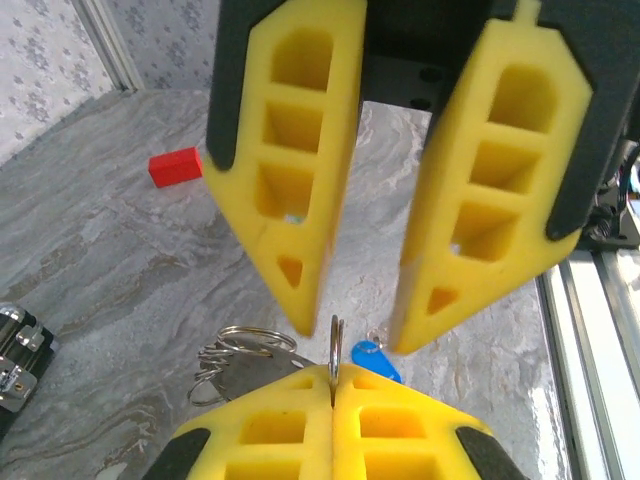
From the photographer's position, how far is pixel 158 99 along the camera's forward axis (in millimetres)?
691

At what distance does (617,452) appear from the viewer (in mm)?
240

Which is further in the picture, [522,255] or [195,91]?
[195,91]

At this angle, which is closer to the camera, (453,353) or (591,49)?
(591,49)

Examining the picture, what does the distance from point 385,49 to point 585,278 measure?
0.318m

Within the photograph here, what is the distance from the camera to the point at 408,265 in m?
0.084

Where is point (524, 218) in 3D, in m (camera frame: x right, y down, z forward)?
(0.035, -0.004, 0.068)

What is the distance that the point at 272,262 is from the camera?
0.074 m

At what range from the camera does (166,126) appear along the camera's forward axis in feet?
2.008

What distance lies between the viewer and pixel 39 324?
0.309 meters

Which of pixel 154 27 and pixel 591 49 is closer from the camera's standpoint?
pixel 591 49

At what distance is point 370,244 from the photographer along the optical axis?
386 millimetres

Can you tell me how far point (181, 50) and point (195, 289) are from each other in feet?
1.909

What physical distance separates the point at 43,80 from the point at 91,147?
18.2 centimetres

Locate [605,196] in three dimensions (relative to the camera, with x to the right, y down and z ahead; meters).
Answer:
(0.275, -0.043, 0.380)

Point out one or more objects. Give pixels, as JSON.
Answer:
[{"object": "keyring", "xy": [333, 344]}]

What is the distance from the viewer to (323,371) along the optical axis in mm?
85

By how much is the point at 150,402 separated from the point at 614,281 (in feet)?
1.270
